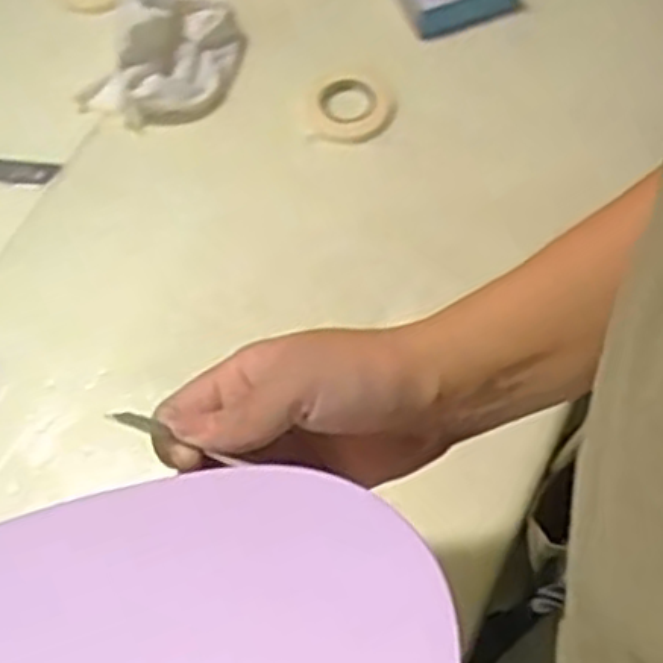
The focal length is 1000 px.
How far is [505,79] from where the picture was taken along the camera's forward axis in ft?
2.079

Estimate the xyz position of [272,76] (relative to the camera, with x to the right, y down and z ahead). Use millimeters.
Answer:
(-37, -159, 644)

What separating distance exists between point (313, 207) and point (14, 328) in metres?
0.184

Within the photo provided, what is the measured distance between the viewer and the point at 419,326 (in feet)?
1.259

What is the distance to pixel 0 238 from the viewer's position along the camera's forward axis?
0.597 m

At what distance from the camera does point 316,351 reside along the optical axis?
0.377 m

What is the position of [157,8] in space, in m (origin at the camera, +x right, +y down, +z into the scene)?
(-0.103, -0.190, 0.611)

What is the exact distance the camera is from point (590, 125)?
1.975ft

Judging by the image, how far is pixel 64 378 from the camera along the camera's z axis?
1.813 ft

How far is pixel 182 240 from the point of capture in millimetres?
595

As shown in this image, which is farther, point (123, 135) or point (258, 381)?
point (123, 135)

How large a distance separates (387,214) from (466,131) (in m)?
0.077

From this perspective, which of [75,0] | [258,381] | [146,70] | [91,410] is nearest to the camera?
[258,381]

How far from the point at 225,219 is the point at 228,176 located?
30 mm

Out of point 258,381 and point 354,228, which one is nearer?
point 258,381

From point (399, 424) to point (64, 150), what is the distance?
348 mm

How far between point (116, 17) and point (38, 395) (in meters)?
0.270

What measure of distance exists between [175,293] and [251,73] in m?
0.160

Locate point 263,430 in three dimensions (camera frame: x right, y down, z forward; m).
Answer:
(-0.025, 0.036, 0.363)

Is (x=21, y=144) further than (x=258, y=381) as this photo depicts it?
Yes

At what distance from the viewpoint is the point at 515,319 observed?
14.89 inches

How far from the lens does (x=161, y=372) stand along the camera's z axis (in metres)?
0.556

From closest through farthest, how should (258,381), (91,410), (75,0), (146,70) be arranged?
(258,381)
(91,410)
(146,70)
(75,0)
